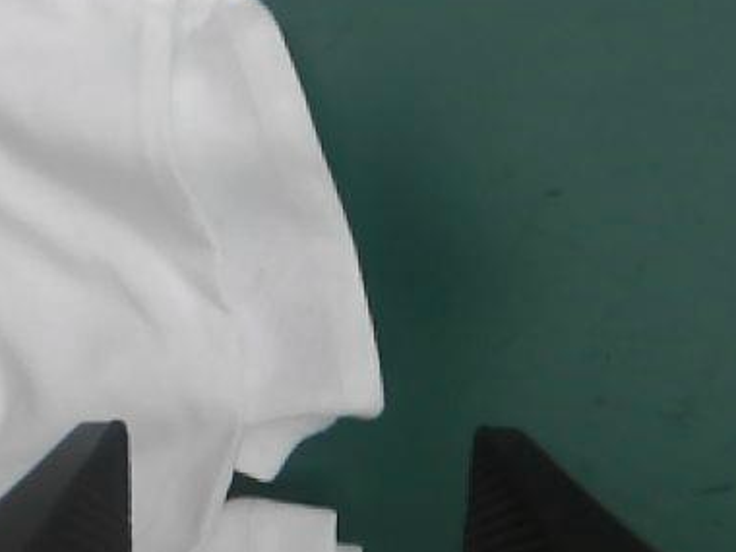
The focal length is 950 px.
Quick one: depth of point 405,502 (m)? Tell me briefly.
From the viewpoint of this photo, point 405,502 is 0.268 m away.
How far from point 568,440 is point 299,444 (m)? Tell me briefly.
Between point 299,444 and point 568,440, the distance is 0.073 m.
what's the real distance point 405,502 to point 382,61
I need it in m. Tell me briefly.
The vector from point 405,502 to point 382,61 has a length of 0.120 m.
Give the depth of point 299,444 relative to the camera. I need it in m. Tell me briefly.
The camera is separated from point 299,444 by 0.266 m.
depth of point 700,405
I need it in m. Tell me briefly.
Relative to the camera, point 700,405 sits at a depth of 0.264 m.
Camera-to-point 250,531 range (m)? Tell me briefly.
The range from the camera to point 250,531 is 0.268 m.
Estimate how far from the lens point 382,61 is. I need it in m. Tell me briefly.
The estimated depth of point 382,61 from the camera is 0.251 m.
Depth to point 450,142, please. I need it in m. Tell me briefly.
In this image, the depth of point 450,142 is roughly 0.254 m.
